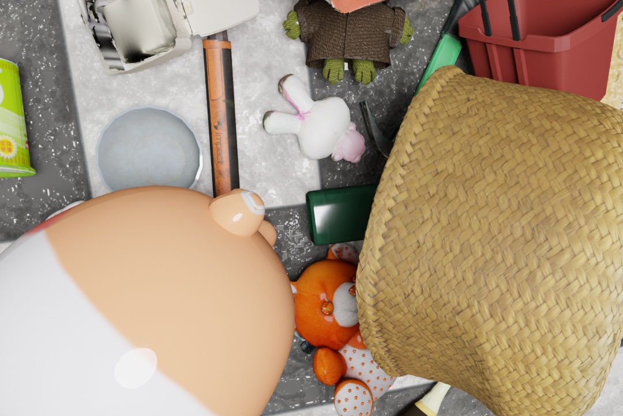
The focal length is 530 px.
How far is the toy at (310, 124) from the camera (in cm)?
59.6
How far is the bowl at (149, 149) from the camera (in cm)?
56.0
